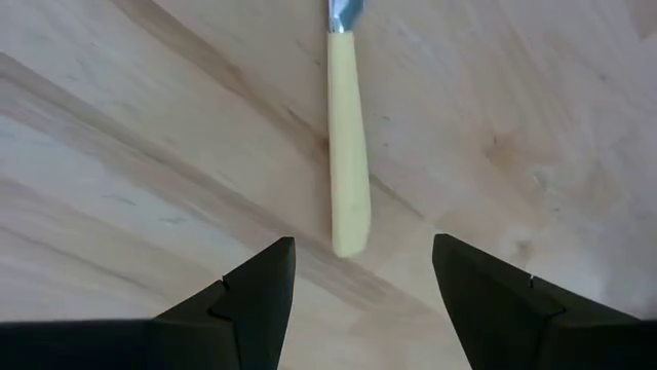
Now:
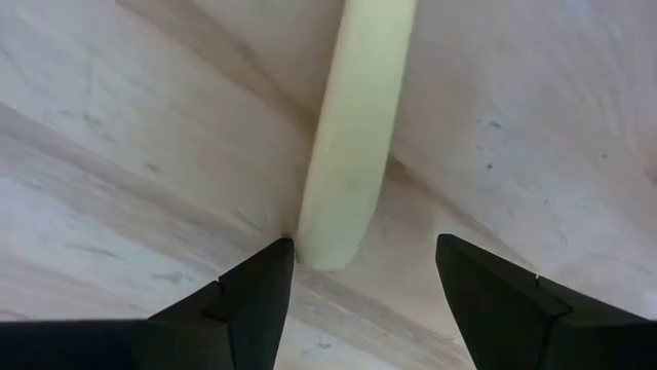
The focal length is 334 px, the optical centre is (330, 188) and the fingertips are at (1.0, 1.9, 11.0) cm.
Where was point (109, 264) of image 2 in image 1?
[128, 209]
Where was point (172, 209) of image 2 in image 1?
[176, 167]
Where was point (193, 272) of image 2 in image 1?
[189, 217]
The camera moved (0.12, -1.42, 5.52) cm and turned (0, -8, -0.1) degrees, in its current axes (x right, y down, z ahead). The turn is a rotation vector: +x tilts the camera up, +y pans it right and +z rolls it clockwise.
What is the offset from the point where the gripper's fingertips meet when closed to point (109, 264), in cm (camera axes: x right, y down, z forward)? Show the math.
Same point in image 1: (128, 209)
Lens distortion: small
Corrected for the turn = (128, 209) rotated by (0, 8, 0.1) degrees = (187, 207)
Shift in x = 187 - 109 = 78 px
Pixels from centre = 187 - 330 = -143 px
Depth = (focal length * move right - pixels from centre * move ahead) / shift = (334 * 0.12 - (-143) * 5.52) / 78 = (40.08 - (-789.36)) / 78 = 829.44 / 78 = 10.6 cm
Right of the camera = (x - centre x) * depth / focal length = (109 - 330) * 10.6 / 334 = -7.0 cm
Down from the camera = (y - centre y) * depth / focal length = (264 - 188) * 10.6 / 334 = 2.4 cm
From the fingertips = (right, down, depth) - fingertips = (-7.0, 2.4, 10.6) - (1.0, 1.9, 11.0) = (-8.0, 0.5, -0.4) cm
Between the fingers? no
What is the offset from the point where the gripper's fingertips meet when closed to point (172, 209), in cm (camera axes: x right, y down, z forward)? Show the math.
Same point in image 1: (176, 167)
Lens distortion: small
Corrected for the turn = (176, 167) rotated by (0, 8, 0.1) degrees = (229, 168)
Shift in x = 229 - 172 = 57 px
Pixels from centre = 229 - 330 = -101 px
Depth = (focal length * move right - pixels from centre * move ahead) / shift = (334 * 0.12 - (-101) * 5.52) / 57 = (40.08 - (-557.52)) / 57 = 597.6 / 57 = 10.5 cm
Right of the camera = (x - centre x) * depth / focal length = (172 - 330) * 10.5 / 334 = -5.0 cm
Down from the camera = (y - centre y) * depth / focal length = (209 - 188) * 10.5 / 334 = 0.7 cm
From the fingertips = (right, down, depth) - fingertips = (-5.0, 0.7, 10.5) - (1.0, 1.9, 11.0) = (-6.0, -1.2, -0.5) cm
Between the fingers? no
